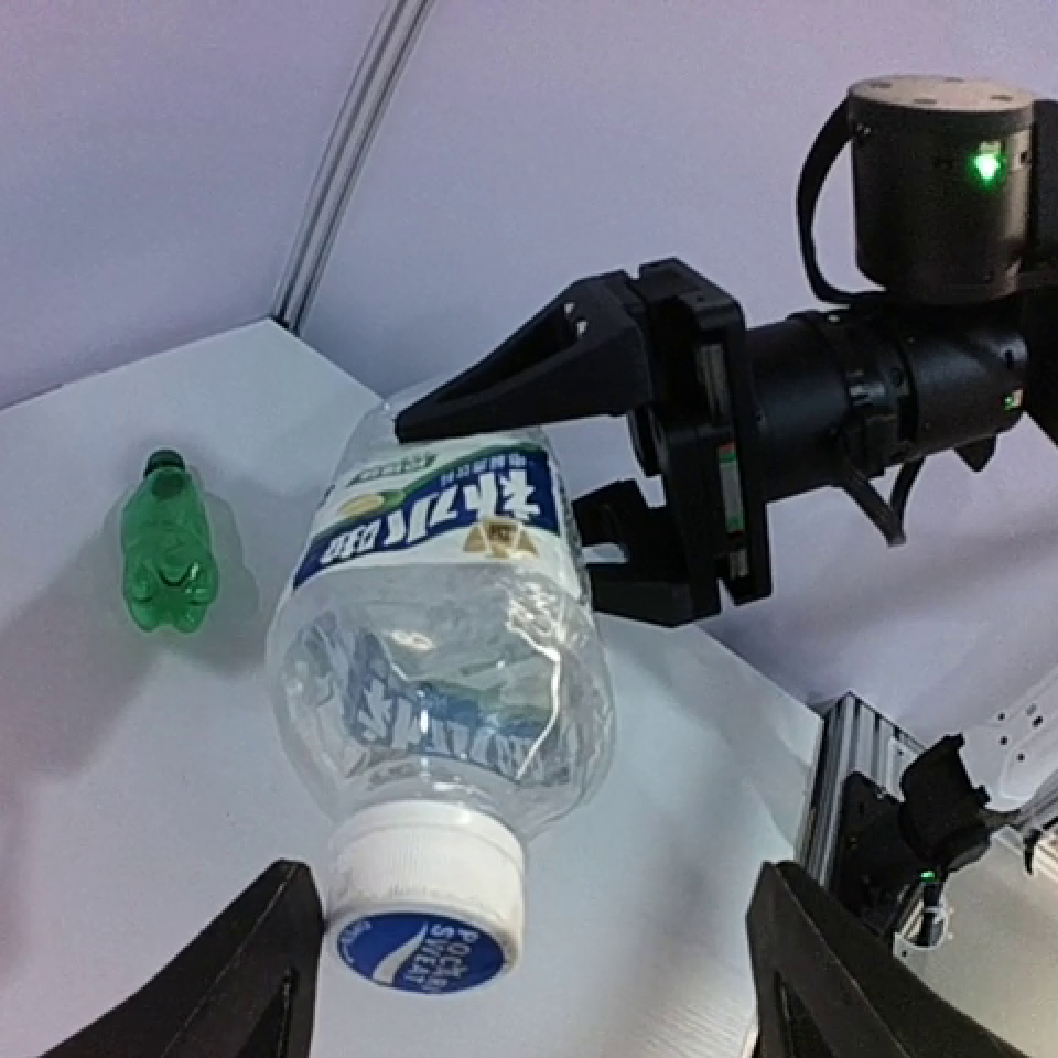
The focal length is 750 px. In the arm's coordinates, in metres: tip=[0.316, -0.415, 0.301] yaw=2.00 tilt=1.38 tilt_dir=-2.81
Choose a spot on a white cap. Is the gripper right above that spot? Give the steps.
White cap: pixel (428, 876)
Spot straight below the gripper: (522, 915)
Gap right in the image ≈ -0.014 m
Gap up in the image ≈ 0.003 m
Image right, in the arm's axes = (cos(yaw), sin(yaw)) = (cos(2.00), sin(2.00)) = (-0.416, 0.909)
Image up, in the arm's axes = (-sin(yaw), cos(yaw)) = (-0.909, -0.416)
Move = gap right × image right + gap up × image up = -0.014 × (-0.416, 0.909) + 0.003 × (-0.909, -0.416) = (0.003, -0.014) m
Goal = tip + move = (0.316, -0.415) + (0.003, -0.014) = (0.319, -0.429) m
Distance to move = √(0.003² + (-0.014)²) = 0.014 m
Lined up (within 0.02 m)? 0.014 < 0.02, so yes
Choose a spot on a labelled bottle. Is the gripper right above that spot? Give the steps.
Labelled bottle: pixel (437, 662)
Spot straight below the gripper: (522, 915)
Gap right in the image ≈ -0.014 m
Gap up in the image ≈ 0.046 m
Image right, in the arm's axes = (cos(yaw), sin(yaw)) = (cos(2.00), sin(2.00)) = (-0.416, 0.909)
Image up, in the arm's axes = (-sin(yaw), cos(yaw)) = (-0.909, -0.416)
Move = gap right × image right + gap up × image up = -0.014 × (-0.416, 0.909) + 0.046 × (-0.909, -0.416) = (-0.036, -0.032) m
Goal = tip + move = (0.316, -0.415) + (-0.036, -0.032) = (0.280, -0.447) m
Distance to move = √((-0.036)² + (-0.032)²) = 0.048 m
Lined up (within 0.02 m)? 0.048 ≥ 0.02, so no
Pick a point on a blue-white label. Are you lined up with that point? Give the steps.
Blue-white label: pixel (402, 948)
Spot straight below the gripper: (522, 915)
Gap right in the image ≈ -0.014 m
Gap up in the image ≈ -0.006 m
Image right, in the arm's axes = (cos(yaw), sin(yaw)) = (cos(2.00), sin(2.00)) = (-0.416, 0.909)
Image up, in the arm's axes = (-sin(yaw), cos(yaw)) = (-0.909, -0.416)
Move = gap right × image right + gap up × image up = -0.014 × (-0.416, 0.909) + (-0.006) × (-0.909, -0.416) = (0.011, -0.010) m
Goal = tip + move = (0.316, -0.415) + (0.011, -0.010) = (0.327, -0.425) m
Distance to move = √(0.011² + (-0.010)²) = 0.015 m
Lined up (within 0.02 m)? 0.015 < 0.02, so yes
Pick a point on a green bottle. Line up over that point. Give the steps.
Green bottle: pixel (168, 563)
Spot straight below the gripper: (522, 915)
Gap right in the image ≈ -0.107 m
Gap up in the image ≈ 0.260 m
Image right, in the arm's axes = (cos(yaw), sin(yaw)) = (cos(2.00), sin(2.00)) = (-0.416, 0.909)
Image up, in the arm's axes = (-sin(yaw), cos(yaw)) = (-0.909, -0.416)
Move = gap right × image right + gap up × image up = -0.107 × (-0.416, 0.909) + 0.260 × (-0.909, -0.416) = (-0.192, -0.205) m
Goal = tip + move = (0.316, -0.415) + (-0.192, -0.205) = (0.124, -0.620) m
Distance to move = √((-0.192)² + (-0.205)²) = 0.281 m
Lined up before moving (within 0.02 m)? 0.281 ≥ 0.02, so no
